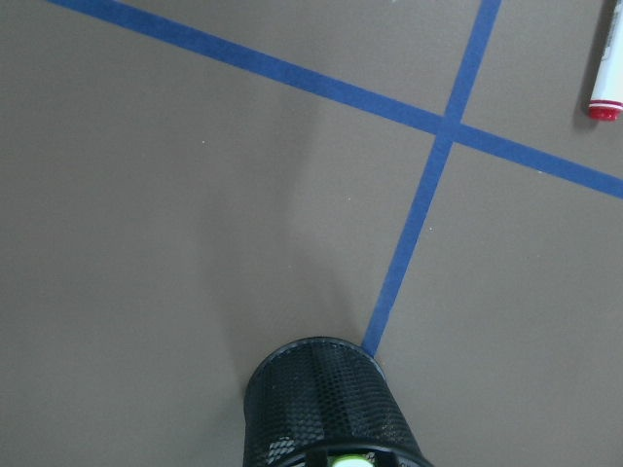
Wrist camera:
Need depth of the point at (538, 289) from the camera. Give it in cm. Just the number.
25.8
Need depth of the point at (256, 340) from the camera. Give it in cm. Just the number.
24.7
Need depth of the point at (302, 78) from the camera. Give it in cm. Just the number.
22.1
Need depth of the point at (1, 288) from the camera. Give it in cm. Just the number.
22.7
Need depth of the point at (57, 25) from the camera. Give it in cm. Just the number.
20.6
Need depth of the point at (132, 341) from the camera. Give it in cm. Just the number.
24.0
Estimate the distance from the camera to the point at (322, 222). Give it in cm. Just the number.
23.7
